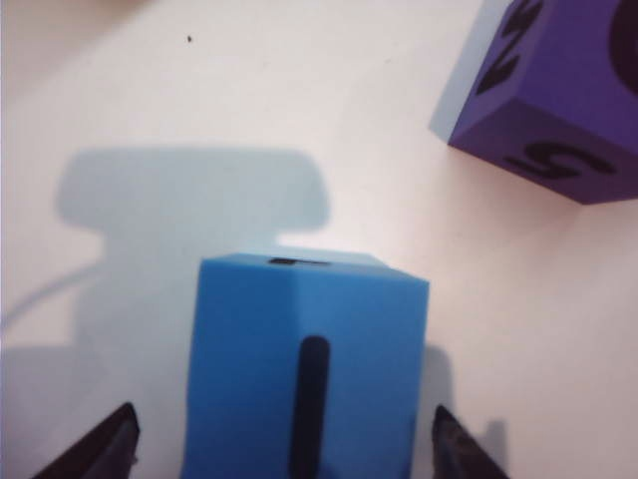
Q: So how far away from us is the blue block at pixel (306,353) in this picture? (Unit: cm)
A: 9.6
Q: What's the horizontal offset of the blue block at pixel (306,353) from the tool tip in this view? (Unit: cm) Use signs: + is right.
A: 0.5
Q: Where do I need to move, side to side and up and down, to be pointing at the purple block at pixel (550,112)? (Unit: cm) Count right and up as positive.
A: 5.7, 5.6
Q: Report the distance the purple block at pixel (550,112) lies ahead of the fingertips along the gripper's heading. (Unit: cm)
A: 3.5
